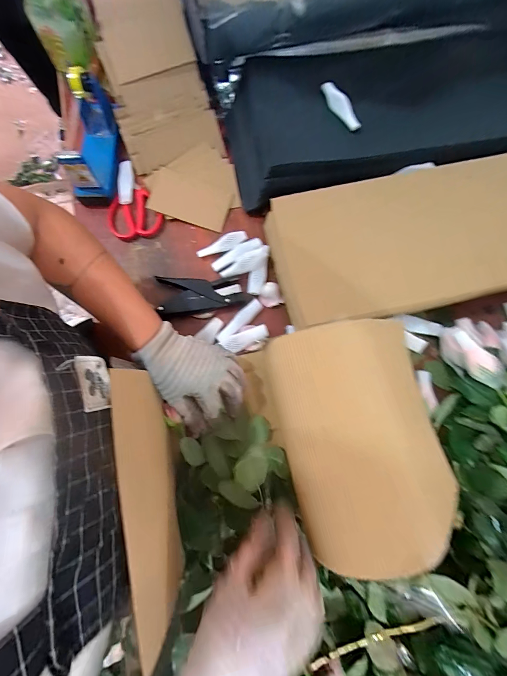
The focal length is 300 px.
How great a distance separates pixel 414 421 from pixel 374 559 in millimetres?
169

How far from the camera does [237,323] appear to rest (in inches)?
19.50

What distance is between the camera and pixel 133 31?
447 millimetres

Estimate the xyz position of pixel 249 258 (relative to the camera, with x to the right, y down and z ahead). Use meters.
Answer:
(-0.013, -0.136, 0.498)

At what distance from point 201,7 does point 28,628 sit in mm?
666

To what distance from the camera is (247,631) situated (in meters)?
0.255

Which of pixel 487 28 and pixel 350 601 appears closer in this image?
pixel 350 601

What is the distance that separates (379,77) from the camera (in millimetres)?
476

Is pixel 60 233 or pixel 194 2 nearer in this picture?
pixel 60 233

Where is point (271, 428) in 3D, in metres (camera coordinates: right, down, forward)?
(0.017, 0.116, 0.431)

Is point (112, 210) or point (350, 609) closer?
point (350, 609)

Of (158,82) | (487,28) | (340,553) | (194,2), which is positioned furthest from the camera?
(487,28)

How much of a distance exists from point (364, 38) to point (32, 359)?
26.58 inches

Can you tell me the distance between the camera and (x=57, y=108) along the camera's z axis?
1239mm

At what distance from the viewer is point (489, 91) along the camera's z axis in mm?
494

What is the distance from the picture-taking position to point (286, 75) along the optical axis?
477mm

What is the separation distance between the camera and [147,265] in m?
0.499

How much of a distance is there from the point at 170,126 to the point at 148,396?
1.512ft

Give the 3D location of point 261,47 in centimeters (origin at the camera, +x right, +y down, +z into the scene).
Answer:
(0.9, -46.6, 43.7)

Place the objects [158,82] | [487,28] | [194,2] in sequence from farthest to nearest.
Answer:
[487,28]
[158,82]
[194,2]

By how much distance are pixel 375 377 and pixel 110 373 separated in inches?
10.62

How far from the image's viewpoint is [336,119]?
472mm

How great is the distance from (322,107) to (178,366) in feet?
1.572
